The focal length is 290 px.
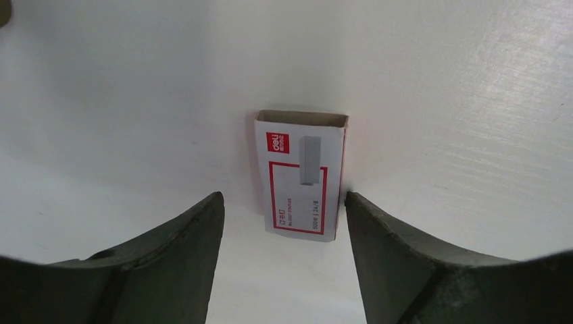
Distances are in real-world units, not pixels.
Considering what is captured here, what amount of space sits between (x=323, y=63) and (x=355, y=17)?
0.020m

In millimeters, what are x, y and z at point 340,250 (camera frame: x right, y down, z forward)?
(31, 52, 177)

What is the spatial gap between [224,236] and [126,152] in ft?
0.255

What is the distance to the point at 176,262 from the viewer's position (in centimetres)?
8.1

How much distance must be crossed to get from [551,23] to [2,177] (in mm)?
304

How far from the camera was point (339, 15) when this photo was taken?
10.5cm

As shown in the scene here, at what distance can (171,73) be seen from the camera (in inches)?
5.15

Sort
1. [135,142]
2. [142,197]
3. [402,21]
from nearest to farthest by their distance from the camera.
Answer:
[402,21], [135,142], [142,197]

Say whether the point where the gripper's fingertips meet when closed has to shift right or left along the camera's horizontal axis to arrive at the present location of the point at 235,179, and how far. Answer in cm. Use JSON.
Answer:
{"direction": "left", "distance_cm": 2.7}

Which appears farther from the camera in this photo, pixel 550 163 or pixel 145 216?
pixel 145 216

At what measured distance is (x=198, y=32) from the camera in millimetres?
118

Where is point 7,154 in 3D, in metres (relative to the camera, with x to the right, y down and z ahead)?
(-0.177, -0.007, 0.182)

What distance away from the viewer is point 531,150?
0.395 ft

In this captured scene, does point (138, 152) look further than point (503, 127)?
Yes

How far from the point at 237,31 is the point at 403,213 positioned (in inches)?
4.65

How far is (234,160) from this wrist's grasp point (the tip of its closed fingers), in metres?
0.033

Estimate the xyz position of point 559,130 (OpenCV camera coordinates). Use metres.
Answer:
(0.107, -0.013, 0.114)

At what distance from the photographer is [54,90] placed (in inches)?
5.83

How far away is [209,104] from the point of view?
0.446 ft

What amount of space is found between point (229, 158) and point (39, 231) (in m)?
0.190

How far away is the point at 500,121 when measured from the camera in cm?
11.6

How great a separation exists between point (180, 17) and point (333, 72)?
0.065 metres

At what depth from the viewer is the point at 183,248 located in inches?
3.38

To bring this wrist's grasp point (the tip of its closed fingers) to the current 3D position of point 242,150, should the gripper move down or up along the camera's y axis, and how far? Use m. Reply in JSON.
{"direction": "up", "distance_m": 0.025}

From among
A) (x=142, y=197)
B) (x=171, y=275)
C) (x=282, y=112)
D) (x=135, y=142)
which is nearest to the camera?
(x=171, y=275)

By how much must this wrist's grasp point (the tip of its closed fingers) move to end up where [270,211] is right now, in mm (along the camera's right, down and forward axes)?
(-7, 7, 2)
